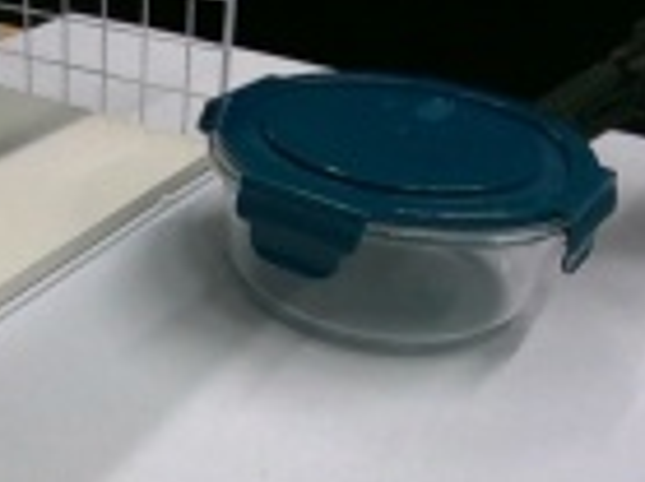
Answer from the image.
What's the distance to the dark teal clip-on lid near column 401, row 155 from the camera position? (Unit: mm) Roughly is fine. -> 398
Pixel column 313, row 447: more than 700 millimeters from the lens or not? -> no
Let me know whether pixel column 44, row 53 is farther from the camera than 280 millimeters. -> yes
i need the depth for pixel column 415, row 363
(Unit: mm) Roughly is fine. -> 393
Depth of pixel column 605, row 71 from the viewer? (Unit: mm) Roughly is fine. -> 459
